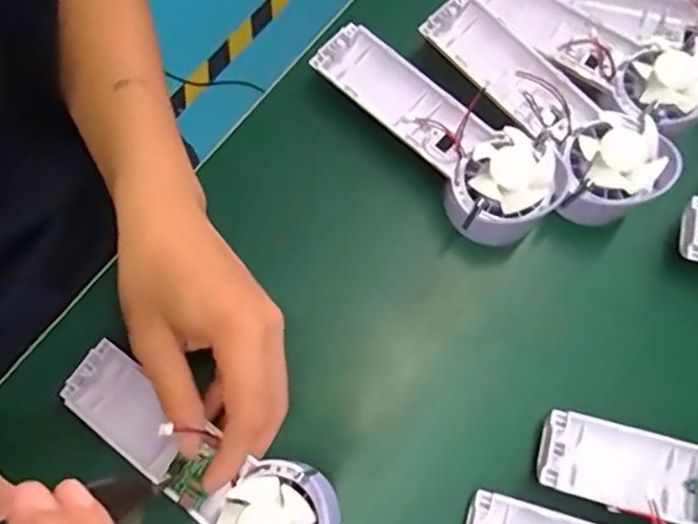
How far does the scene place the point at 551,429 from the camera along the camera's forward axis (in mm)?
316

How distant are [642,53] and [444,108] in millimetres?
132

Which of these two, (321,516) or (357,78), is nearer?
(321,516)

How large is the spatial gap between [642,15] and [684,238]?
0.544ft

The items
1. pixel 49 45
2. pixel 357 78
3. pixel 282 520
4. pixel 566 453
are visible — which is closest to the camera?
pixel 282 520

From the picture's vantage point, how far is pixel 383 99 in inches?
15.21

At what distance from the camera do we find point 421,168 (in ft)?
1.308

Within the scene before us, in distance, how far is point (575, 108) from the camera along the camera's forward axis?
359 millimetres

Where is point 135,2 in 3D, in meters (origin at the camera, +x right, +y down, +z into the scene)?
(-0.137, -0.166, 0.376)

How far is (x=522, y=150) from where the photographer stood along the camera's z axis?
33.3 centimetres

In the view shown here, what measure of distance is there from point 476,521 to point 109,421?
0.213 meters

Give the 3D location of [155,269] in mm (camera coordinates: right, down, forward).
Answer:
(-96, 4, 285)

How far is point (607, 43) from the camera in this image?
38.0 cm

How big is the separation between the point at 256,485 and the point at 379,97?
254 mm

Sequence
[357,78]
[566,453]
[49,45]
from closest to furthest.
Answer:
[566,453] → [49,45] → [357,78]

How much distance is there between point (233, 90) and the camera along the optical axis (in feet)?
4.053

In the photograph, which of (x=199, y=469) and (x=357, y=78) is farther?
(x=357, y=78)

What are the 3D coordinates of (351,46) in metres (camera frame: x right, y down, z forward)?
(0.001, -0.139, 0.379)

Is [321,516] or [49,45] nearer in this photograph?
[321,516]

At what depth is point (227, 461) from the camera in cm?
28.3

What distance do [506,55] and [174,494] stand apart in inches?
12.84

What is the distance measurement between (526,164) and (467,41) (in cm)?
10.1

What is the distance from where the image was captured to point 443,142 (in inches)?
14.63
